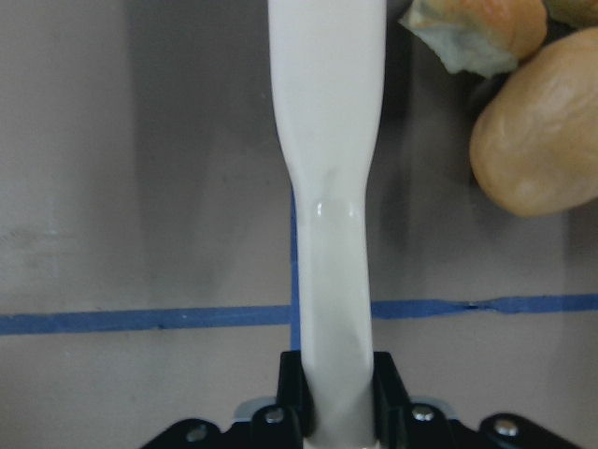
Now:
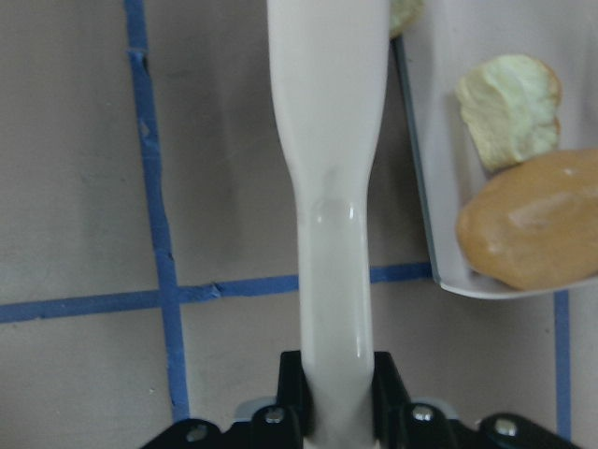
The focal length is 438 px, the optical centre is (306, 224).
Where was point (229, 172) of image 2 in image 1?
[381, 182]
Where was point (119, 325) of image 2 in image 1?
[242, 341]
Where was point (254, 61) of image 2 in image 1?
[426, 59]
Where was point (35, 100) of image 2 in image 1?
[179, 83]
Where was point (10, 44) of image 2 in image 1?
[158, 14]
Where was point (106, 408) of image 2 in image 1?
hidden
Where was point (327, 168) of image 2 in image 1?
moved
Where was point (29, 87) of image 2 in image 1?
[174, 67]
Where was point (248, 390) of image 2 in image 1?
hidden
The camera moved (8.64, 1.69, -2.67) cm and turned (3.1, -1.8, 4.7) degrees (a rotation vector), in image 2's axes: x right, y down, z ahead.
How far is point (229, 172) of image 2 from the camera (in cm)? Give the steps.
Match in image 1: (381, 182)
Lens distortion: small
With the camera's turn undone = (381, 182) rotated by (-3.1, 1.8, -4.7) degrees = (392, 199)
Shift in x = 392 - 229 = 163 px
Pixels from centre = 392 - 306 = 86 px
Depth = (focal length · move right - pixels from centre · move ahead) / shift = (438 · 8.64 - 86 · (-2.67)) / 163 = (3784.32 - (-229.62)) / 163 = 4013.94 / 163 = 24.6 cm
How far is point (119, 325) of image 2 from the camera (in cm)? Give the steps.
Match in image 1: (242, 341)
Lens distortion: small
With the camera's turn undone = (242, 341) rotated by (-3.1, 1.8, -4.7) degrees = (266, 371)
Shift in x = 266 - 119 = 147 px
Pixels from centre = 266 - 306 = -40 px
Depth = (focal length · move right - pixels from centre · move ahead) / shift = (438 · 8.64 - (-40) · (-2.67)) / 147 = (3784.32 - 106.8) / 147 = 3677.52 / 147 = 25.0 cm
